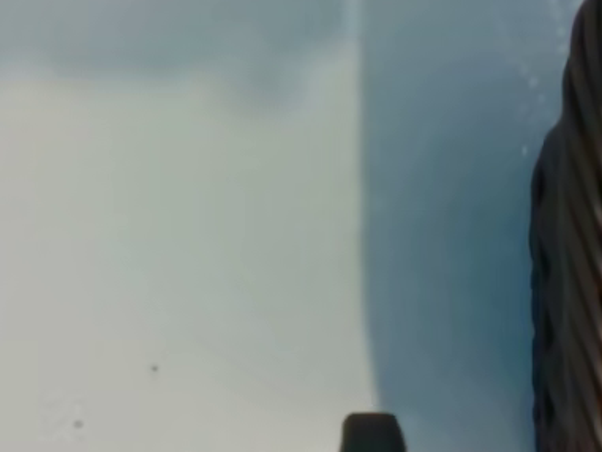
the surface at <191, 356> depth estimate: 16.9 cm.
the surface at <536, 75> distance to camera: 17.1 cm.
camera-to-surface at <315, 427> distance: 17.4 cm.
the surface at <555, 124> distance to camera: 17.3 cm.
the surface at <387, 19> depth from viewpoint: 16.6 cm.
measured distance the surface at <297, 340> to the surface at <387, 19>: 6.9 cm.
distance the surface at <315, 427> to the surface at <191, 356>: 3.0 cm.
